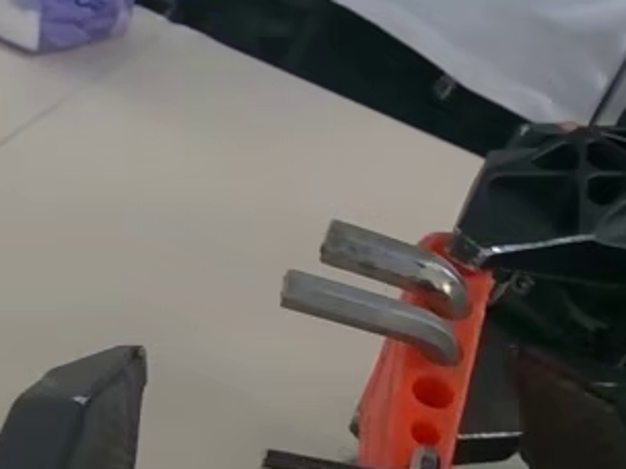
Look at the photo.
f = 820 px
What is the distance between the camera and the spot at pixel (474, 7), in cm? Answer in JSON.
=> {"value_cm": 87.7}
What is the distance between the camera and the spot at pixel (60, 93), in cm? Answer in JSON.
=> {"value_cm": 50.2}
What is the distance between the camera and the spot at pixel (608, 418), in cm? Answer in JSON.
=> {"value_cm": 8.2}
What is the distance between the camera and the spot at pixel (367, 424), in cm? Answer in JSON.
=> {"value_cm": 10.6}
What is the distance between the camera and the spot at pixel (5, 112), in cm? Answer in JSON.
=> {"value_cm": 45.3}
